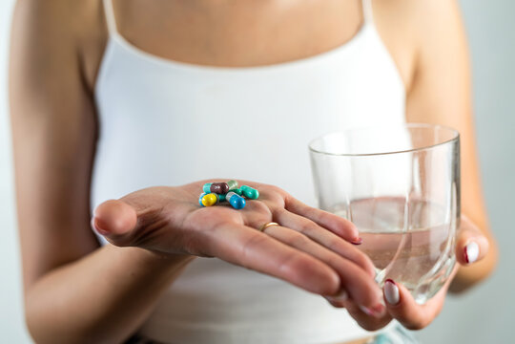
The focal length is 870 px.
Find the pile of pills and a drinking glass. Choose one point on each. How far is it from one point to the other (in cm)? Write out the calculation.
Pile of pills: pixel (226, 194), depth ≈ 49.0 cm
Drinking glass: pixel (395, 198), depth ≈ 51.0 cm
Difference in the image plane ≈ 9.8 cm
Depth difference = 51.0 − 49.0 = 2.0 cm
Distance = √(difference in the image plane² + depth difference²) = √(9.8² + 2.0²) = 10.0 cm
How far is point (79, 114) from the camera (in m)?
0.682
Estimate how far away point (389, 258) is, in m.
0.494
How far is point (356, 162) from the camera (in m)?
0.493
